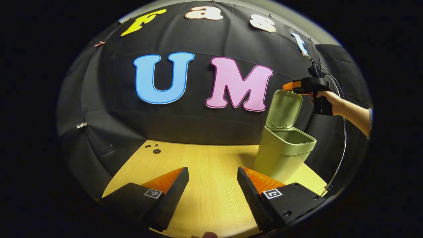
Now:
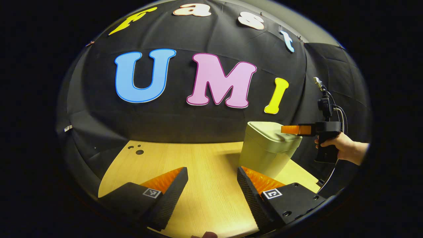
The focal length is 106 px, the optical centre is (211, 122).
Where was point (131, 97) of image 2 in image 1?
[151, 98]
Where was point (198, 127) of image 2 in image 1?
[216, 129]
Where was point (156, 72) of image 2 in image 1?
[176, 75]
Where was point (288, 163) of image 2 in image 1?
[301, 167]
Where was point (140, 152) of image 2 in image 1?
[158, 152]
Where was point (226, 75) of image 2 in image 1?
[243, 79]
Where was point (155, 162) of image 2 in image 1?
[172, 161]
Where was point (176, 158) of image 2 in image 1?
[193, 158]
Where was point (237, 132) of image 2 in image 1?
[254, 135]
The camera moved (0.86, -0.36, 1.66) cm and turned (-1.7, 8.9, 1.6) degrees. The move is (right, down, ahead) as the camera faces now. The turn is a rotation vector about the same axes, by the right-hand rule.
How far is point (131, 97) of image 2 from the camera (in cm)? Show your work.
Same point in image 1: (151, 98)
Lens distortion: too large to triangulate
Estimated depth ≈ 38.3 cm
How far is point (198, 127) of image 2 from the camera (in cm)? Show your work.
Same point in image 1: (216, 129)
Lens distortion: small
With the camera's turn undone = (216, 129) rotated by (1.7, -8.9, -1.6) degrees = (200, 126)
Disparity in x = 200 − 198 = 2 px, too small to triangulate
Estimated depth ≈ 60.2 cm
